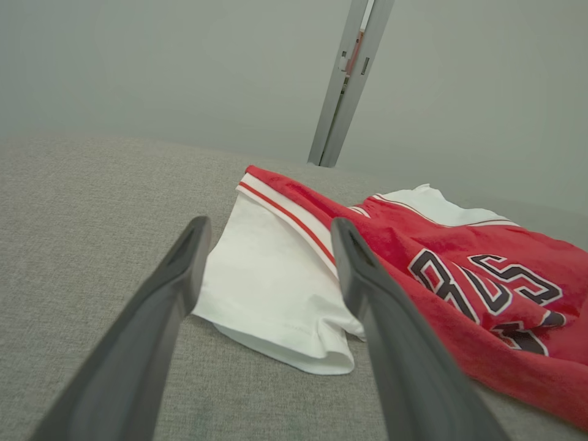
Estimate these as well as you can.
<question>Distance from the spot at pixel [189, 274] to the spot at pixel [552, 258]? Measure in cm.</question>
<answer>31.5</answer>
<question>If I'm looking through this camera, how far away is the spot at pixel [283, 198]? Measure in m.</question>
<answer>0.242</answer>
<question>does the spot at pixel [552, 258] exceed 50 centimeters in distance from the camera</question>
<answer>no</answer>
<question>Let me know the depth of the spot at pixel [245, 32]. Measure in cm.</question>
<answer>57.5</answer>
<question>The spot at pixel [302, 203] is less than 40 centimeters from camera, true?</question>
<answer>yes</answer>
